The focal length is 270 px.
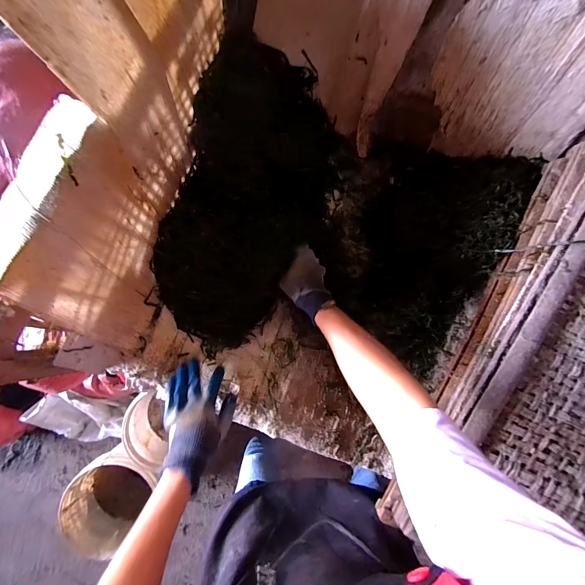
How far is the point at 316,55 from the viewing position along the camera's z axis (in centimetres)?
52.6

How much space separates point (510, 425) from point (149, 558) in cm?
56.4

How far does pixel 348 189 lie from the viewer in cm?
64.3

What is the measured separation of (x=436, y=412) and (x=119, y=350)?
541 mm

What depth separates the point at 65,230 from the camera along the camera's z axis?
1.161 feet

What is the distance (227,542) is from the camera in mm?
561

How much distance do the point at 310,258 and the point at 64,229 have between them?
37.8 centimetres

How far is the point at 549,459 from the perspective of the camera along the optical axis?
45.3cm

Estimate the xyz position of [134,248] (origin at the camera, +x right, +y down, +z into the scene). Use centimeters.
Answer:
(-28.8, -7.9, 49.3)

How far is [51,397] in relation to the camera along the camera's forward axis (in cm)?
104.6

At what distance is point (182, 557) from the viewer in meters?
1.222

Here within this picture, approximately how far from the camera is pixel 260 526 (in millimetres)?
576

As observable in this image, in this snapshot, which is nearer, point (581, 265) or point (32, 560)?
point (581, 265)

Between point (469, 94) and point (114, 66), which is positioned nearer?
point (114, 66)

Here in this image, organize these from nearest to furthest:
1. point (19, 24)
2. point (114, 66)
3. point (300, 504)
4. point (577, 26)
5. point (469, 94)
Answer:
point (19, 24) → point (114, 66) → point (577, 26) → point (469, 94) → point (300, 504)

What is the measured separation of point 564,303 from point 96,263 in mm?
750

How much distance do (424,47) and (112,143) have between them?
54.6cm

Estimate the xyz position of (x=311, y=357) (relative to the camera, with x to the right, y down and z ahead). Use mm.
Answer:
(41, 144, 599)

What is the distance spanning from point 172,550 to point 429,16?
1.954 meters

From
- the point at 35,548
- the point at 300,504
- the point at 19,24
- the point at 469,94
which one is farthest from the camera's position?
the point at 35,548

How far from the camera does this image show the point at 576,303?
44.1 cm

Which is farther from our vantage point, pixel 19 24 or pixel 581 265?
pixel 581 265

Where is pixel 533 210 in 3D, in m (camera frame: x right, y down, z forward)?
(0.452, -0.153, 0.508)
